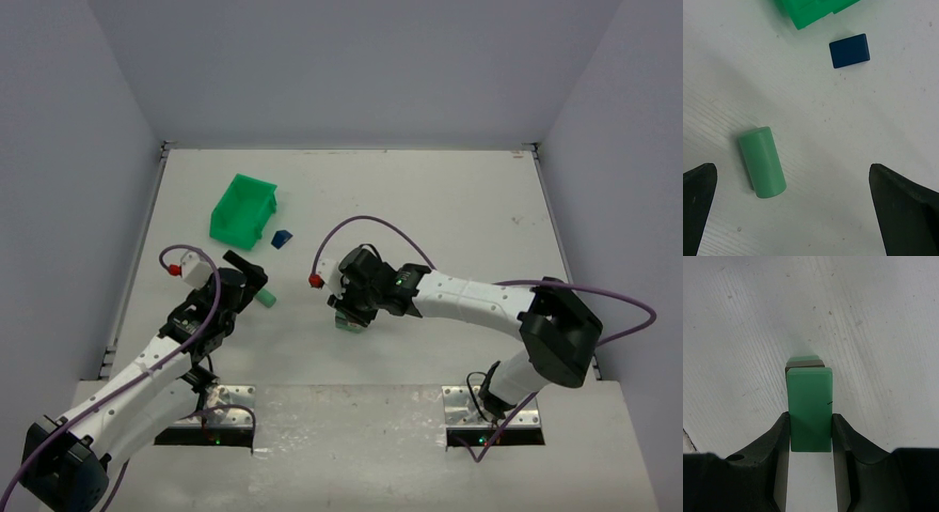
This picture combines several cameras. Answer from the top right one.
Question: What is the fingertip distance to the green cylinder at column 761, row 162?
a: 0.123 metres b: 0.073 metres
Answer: b: 0.073 metres

